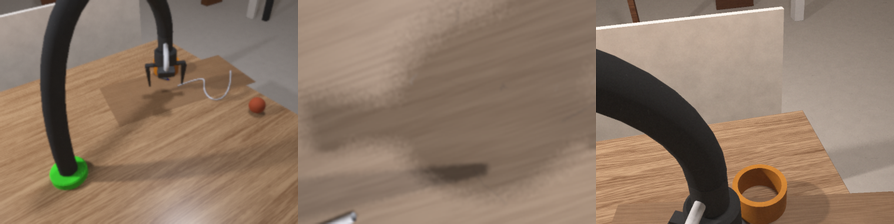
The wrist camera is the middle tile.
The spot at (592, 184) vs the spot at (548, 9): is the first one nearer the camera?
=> Nope
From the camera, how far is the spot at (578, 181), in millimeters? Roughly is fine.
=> Around 136 mm.
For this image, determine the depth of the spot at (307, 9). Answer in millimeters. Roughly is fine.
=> Approximately 117 mm.
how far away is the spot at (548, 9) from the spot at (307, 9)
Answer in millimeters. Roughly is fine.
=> My estimate is 83 mm.
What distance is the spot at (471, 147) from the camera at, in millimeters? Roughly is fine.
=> 134 mm or so.
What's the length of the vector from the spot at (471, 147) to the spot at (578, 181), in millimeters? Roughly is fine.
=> I get 49 mm.
